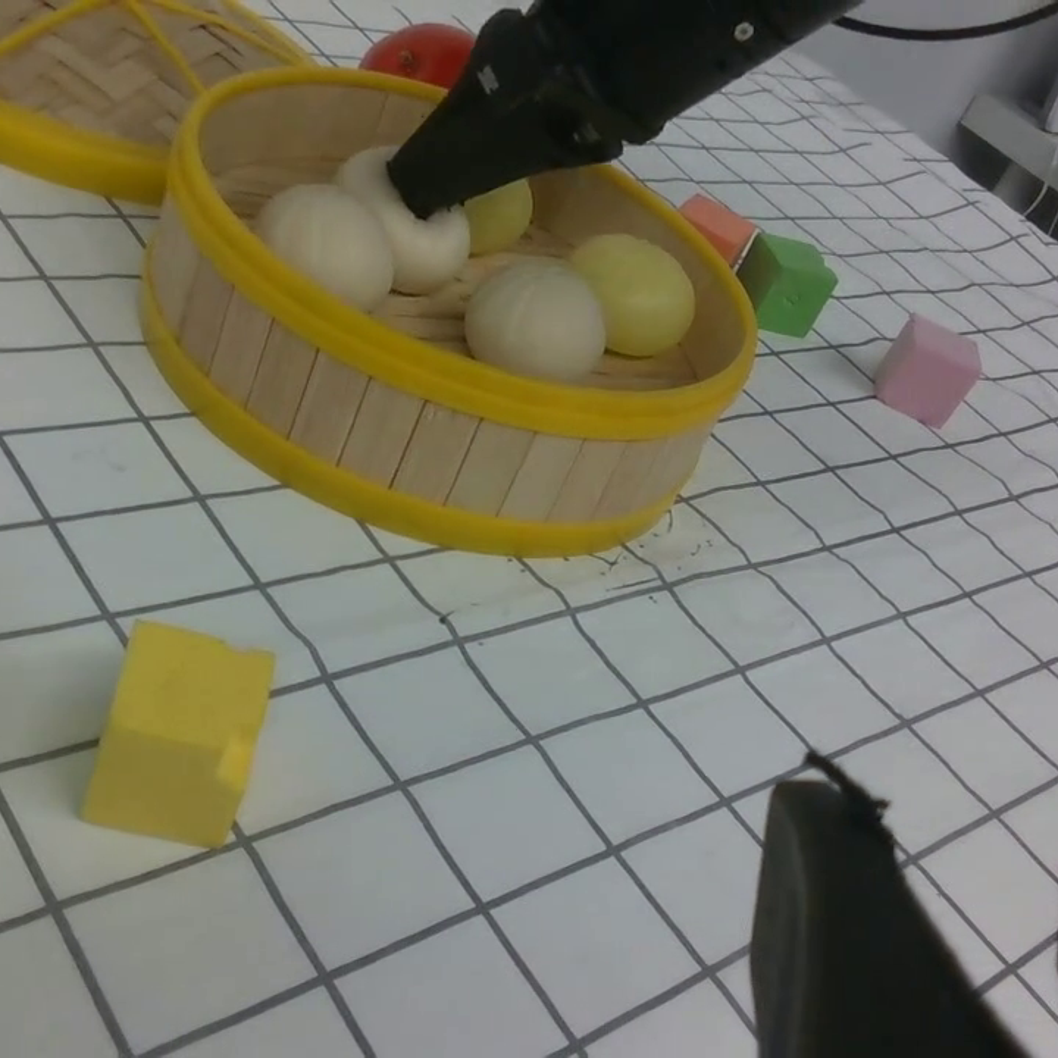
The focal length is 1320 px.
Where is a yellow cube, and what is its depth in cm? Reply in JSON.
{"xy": [169, 781], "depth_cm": 29.8}
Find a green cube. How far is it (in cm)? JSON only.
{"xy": [789, 281], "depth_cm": 62.4}
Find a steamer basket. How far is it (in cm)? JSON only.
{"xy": [488, 460], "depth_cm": 40.9}
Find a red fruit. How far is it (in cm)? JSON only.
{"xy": [423, 53], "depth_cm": 56.2}
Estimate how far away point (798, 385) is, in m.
0.62
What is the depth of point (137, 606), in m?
0.36
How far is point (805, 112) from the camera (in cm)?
95.9
